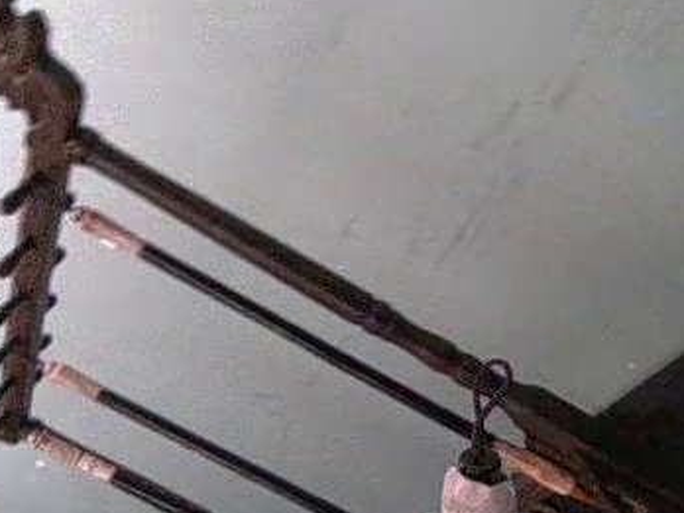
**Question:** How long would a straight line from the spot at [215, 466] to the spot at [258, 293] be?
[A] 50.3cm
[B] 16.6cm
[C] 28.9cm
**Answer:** [C] 28.9cm

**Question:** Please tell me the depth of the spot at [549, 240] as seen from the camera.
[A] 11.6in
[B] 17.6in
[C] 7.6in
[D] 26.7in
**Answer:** [B] 17.6in

